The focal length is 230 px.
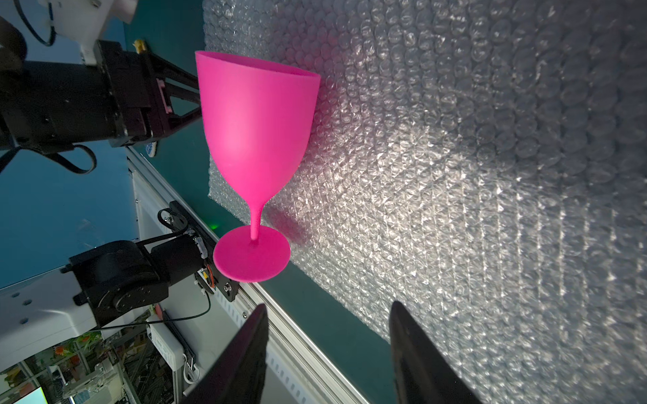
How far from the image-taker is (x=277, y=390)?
371mm

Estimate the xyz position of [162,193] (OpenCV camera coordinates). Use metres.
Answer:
(-0.314, -0.017, 0.441)

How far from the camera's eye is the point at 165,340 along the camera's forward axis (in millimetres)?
617

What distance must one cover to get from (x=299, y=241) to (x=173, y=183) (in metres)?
0.294

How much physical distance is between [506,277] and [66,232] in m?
0.776

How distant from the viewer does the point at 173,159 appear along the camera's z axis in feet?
1.233

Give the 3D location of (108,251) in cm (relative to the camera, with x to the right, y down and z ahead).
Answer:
(-28.0, 6.0, 29.6)

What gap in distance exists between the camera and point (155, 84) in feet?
0.655

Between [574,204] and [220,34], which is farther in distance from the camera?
[220,34]

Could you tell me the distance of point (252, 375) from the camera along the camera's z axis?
0.083 m

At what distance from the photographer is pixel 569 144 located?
11.4 cm

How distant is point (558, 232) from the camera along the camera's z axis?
4.94 inches

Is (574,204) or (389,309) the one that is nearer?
(574,204)

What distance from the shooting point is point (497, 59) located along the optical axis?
120 millimetres

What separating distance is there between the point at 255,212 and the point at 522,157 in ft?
0.589

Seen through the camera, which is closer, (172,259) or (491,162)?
(491,162)

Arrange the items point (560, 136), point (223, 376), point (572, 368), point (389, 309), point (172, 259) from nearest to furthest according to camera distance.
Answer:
point (223, 376) < point (560, 136) < point (572, 368) < point (389, 309) < point (172, 259)

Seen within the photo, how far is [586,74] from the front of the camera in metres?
0.105

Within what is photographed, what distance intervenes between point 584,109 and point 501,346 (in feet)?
0.465

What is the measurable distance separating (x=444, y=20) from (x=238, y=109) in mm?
129

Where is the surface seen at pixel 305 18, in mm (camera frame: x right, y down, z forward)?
(-15, -134, 174)

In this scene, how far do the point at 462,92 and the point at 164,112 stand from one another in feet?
0.791

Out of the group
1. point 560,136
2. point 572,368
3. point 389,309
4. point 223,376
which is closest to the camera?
point 223,376
